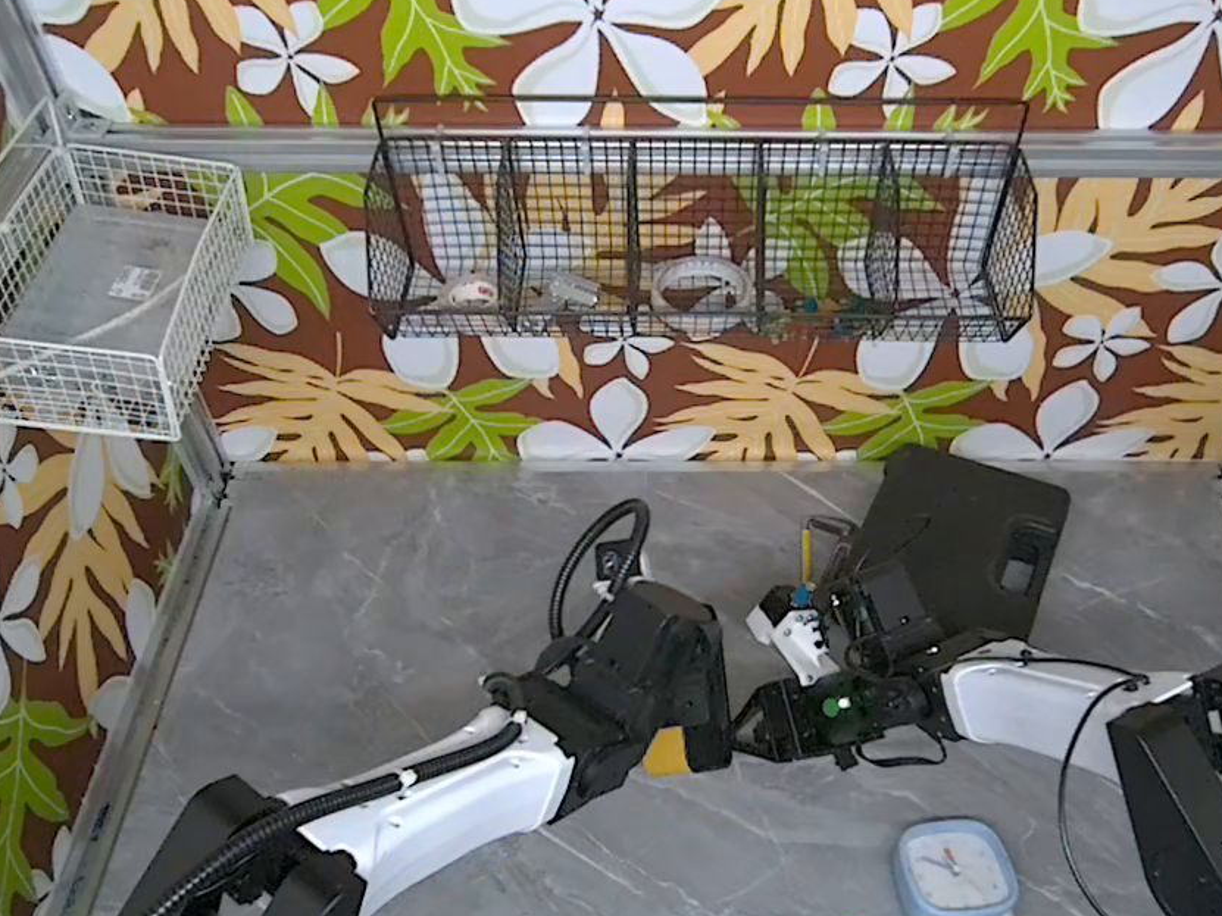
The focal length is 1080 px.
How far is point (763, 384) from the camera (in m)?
1.176
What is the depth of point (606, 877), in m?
0.928
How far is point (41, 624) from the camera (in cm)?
94.4
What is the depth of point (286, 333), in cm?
112.2
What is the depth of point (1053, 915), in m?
0.906
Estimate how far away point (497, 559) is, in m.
1.154
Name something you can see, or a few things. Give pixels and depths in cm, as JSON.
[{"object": "black wire basket", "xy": [511, 219], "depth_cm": 98.4}, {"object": "black plastic tool case", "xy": [950, 544], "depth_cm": 108.5}]
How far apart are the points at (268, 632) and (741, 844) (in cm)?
52.1
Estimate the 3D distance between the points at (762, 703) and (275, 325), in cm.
64.3
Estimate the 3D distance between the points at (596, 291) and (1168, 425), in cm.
68.8
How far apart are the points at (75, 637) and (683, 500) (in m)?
0.617
